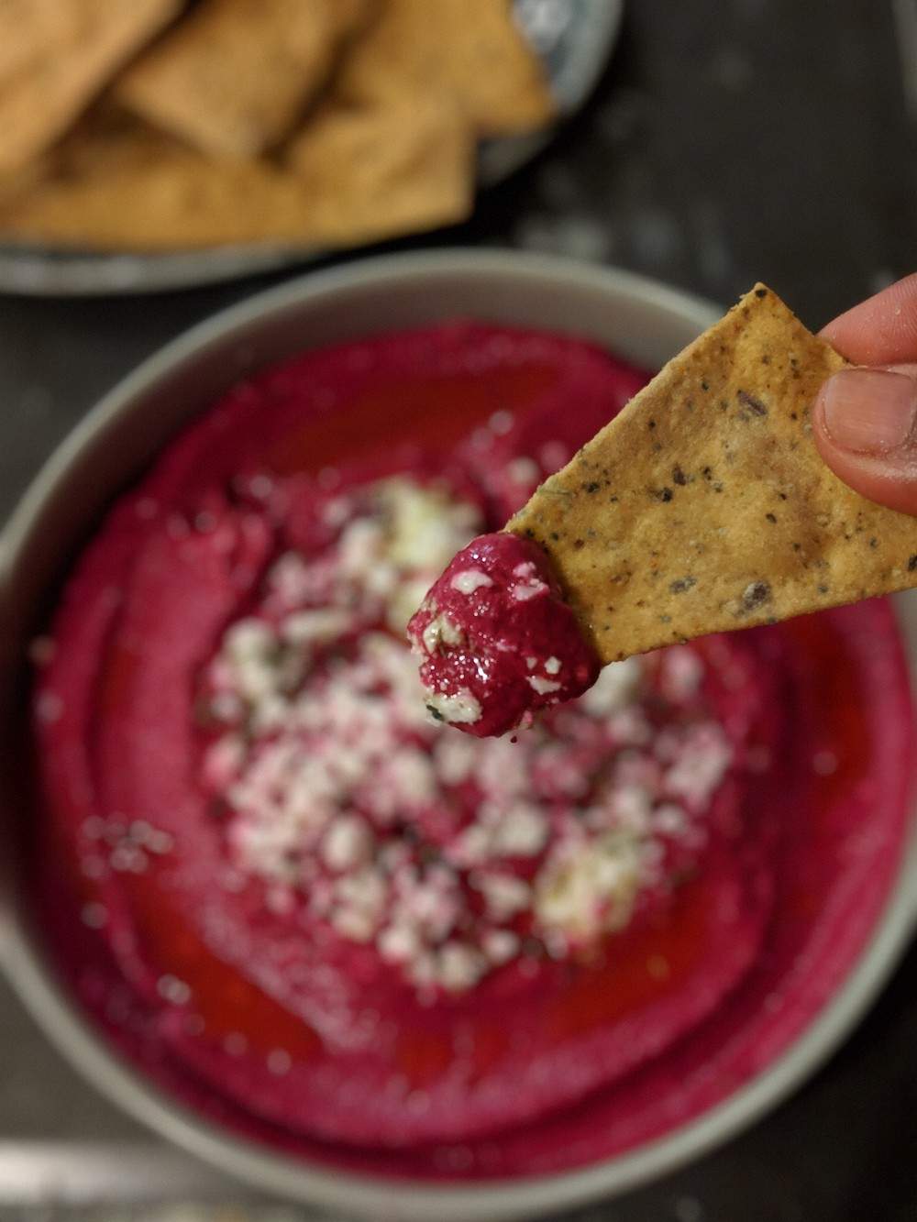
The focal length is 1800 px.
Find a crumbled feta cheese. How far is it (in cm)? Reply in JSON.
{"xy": [590, 887], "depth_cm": 33.0}
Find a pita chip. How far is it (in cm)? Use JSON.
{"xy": [387, 168], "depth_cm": 34.0}
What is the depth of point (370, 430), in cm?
35.0
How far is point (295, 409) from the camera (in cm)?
35.1
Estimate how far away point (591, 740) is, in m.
0.33
